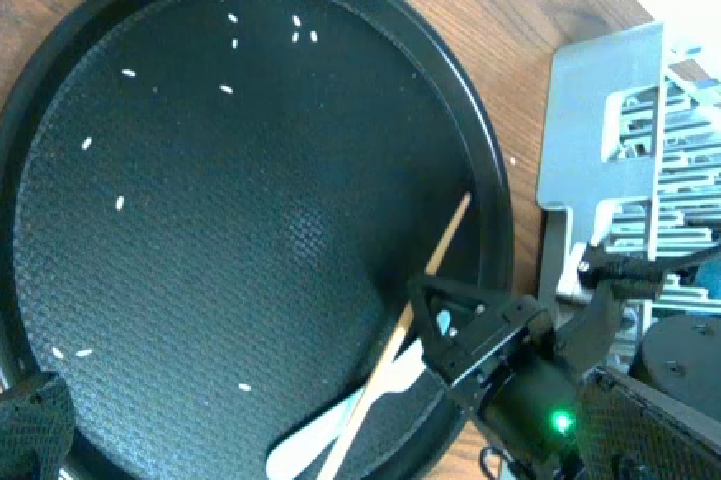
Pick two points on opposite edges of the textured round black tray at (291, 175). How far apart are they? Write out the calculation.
Actual size ≈ 27.0 cm
Opposite edges: (40, 50), (370, 366)
Apparent size = √((370 − 40)² + (366 − 50)²) = 457 px
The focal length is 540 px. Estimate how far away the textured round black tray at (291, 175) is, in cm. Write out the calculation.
Depth = focal length × actual size ÷ apparent size = 540 × 27.0 ÷ 457 = 31.9 cm
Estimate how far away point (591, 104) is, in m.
0.472
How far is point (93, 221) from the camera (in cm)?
27.4
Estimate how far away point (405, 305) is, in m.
0.384
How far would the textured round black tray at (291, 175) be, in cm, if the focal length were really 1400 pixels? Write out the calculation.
Depth = focal length × actual size ÷ apparent size = 1400 × 27.0 ÷ 457 = 82.7 cm
